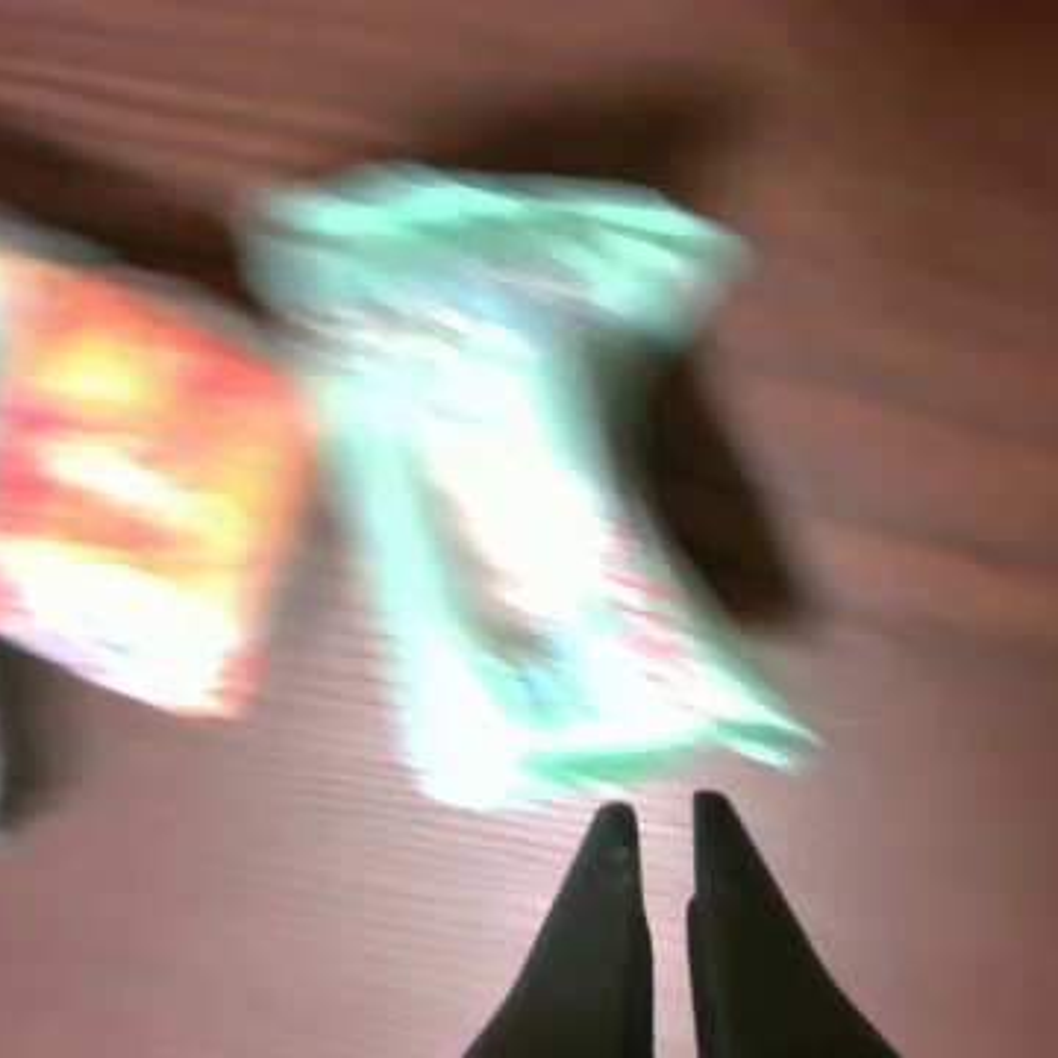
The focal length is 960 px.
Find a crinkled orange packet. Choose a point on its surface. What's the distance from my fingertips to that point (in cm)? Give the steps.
Where the fingertips would meet: at (636, 875), depth ≈ 9.5 cm
Crinkled orange packet: at (148, 430), depth ≈ 16.6 cm
Forward = object depth - fingertip depth = 16.6 - 9.5 = 7.1 cm
Right of the fingertips ≈ -8.6 cm
Down from the fingertips ≈ -5.1 cm
Straight-line distance = √(forward² + right² + down²) = √(7.1² + (-8.6)² + (-5.1)²) = 12.3 cm
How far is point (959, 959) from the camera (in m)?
0.216
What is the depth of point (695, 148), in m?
0.169
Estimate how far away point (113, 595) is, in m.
0.175
